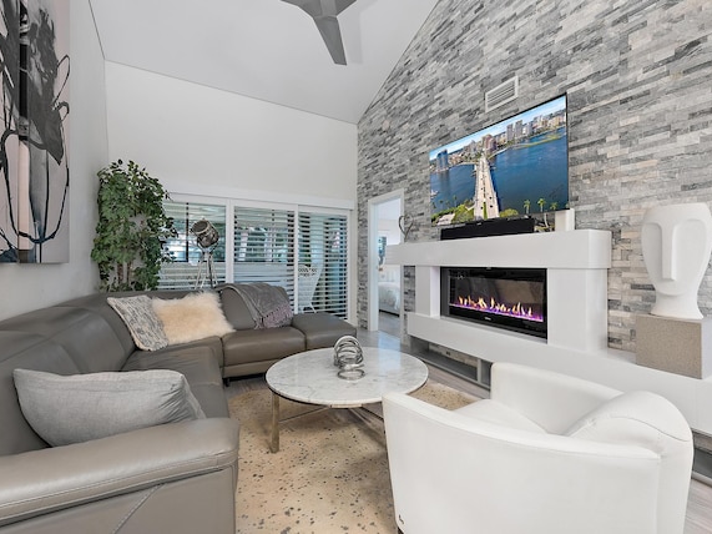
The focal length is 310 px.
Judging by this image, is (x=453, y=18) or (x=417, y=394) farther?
(x=453, y=18)

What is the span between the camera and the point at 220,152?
13.9 feet

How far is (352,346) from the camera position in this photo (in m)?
1.88

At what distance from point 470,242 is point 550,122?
3.49 ft

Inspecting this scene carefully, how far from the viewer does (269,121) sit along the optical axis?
178 inches

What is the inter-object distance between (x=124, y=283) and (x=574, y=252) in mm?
4093

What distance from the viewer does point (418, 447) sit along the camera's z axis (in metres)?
1.00

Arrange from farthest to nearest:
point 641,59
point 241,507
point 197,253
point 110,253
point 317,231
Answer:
point 317,231 → point 197,253 → point 110,253 → point 641,59 → point 241,507

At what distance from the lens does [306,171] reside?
484 centimetres

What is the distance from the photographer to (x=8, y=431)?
0.85 metres

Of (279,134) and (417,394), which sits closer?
(417,394)

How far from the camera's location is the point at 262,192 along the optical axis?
4480 mm

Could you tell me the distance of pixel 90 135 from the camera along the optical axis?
119 inches

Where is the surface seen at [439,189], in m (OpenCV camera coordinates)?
(0.90, -0.84, 3.35)

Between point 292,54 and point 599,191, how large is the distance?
3.71m

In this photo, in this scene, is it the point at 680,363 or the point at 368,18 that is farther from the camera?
the point at 368,18

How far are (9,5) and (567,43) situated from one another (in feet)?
10.9

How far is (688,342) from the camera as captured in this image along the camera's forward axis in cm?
149

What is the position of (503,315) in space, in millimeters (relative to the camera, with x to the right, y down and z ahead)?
(1299, 421, 2717)

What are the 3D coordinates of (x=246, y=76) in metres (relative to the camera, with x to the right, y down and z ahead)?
(-1.40, -2.45, 4.10)

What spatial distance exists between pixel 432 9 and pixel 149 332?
4487 millimetres

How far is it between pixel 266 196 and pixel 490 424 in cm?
425

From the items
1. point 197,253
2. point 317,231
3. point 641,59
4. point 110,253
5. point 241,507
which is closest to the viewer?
point 241,507
